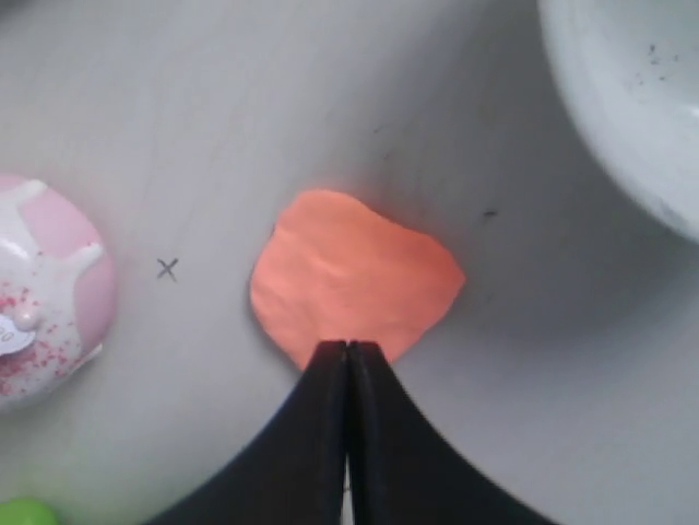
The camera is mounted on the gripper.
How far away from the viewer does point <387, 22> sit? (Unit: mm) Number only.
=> 151
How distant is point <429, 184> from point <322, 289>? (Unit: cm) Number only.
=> 4.7
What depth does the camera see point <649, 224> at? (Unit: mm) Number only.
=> 164
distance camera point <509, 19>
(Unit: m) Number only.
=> 0.148
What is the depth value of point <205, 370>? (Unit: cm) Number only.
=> 19.4
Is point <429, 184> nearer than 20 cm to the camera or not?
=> Yes
